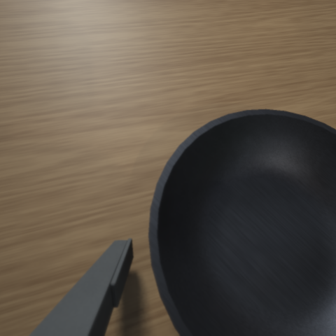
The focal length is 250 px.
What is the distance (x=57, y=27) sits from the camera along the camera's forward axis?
0.16m

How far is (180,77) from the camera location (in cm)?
15.4

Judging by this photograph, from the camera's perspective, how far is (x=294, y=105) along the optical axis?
0.499 feet

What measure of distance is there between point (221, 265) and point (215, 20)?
0.17m

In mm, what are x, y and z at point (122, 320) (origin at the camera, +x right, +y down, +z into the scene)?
(-17, 59, 99)

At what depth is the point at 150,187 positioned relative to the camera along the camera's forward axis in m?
0.12

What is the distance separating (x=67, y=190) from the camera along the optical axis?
0.392ft

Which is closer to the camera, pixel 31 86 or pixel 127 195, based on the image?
pixel 127 195

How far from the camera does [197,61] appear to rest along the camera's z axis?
0.530ft

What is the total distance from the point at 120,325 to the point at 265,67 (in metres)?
0.17

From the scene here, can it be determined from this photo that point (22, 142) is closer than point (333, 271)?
No

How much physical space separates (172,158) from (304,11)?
0.19 metres

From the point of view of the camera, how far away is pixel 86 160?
12.6 centimetres

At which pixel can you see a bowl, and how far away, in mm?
[276,231], 114 mm

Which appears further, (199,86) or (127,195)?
(199,86)

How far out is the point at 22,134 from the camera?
13.0cm

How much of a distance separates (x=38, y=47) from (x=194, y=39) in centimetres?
9.7

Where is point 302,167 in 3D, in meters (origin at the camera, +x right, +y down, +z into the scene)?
(0.068, 0.000, 0.123)
